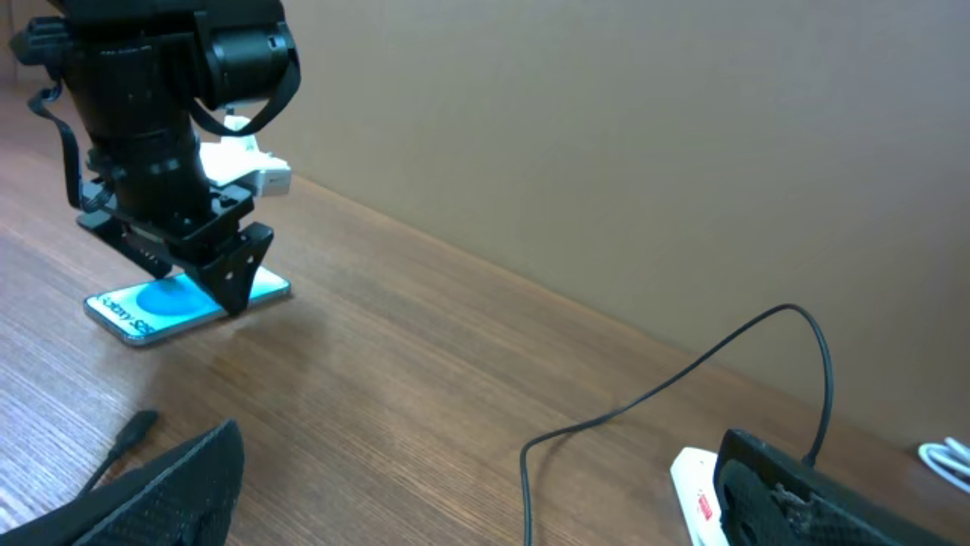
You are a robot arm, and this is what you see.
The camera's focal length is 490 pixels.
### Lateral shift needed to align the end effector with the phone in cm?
left by 25.2 cm

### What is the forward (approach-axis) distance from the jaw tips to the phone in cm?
25.5 cm

